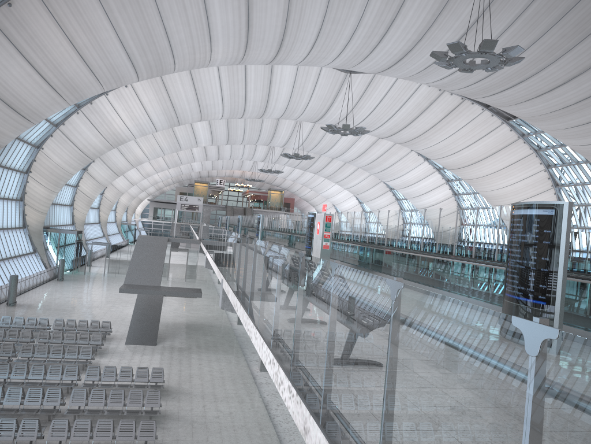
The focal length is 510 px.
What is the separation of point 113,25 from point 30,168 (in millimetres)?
21493

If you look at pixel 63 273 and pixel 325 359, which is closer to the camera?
pixel 325 359

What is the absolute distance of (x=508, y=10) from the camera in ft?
86.2

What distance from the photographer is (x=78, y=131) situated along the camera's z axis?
41027mm

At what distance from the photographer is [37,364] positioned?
17256 millimetres

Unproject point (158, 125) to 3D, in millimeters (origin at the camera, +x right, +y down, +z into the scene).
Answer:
(-12144, -8565, 45346)

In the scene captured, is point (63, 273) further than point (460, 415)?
Yes

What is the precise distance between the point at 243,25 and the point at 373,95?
20.5m

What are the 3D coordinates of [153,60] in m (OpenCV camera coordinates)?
(-7.59, -8.64, 27.42)

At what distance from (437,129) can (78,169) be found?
108 feet

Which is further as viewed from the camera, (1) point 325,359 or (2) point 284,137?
(2) point 284,137

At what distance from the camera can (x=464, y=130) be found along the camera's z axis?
155 ft

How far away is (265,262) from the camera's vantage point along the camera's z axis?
604cm

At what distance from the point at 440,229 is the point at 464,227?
1338 mm

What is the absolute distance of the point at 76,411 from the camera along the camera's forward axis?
48.4ft

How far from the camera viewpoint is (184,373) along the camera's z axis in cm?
2066

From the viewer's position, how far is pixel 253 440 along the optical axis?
14.8 metres

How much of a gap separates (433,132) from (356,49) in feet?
68.0

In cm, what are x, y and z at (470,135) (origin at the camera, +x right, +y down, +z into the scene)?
(1620, -801, 4749)

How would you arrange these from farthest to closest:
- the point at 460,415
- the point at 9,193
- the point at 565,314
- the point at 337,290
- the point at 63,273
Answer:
the point at 63,273, the point at 9,193, the point at 565,314, the point at 337,290, the point at 460,415

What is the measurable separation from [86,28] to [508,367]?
2599cm

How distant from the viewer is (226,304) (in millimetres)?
11883

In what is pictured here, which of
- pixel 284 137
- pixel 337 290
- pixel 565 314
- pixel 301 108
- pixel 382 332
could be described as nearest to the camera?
pixel 382 332
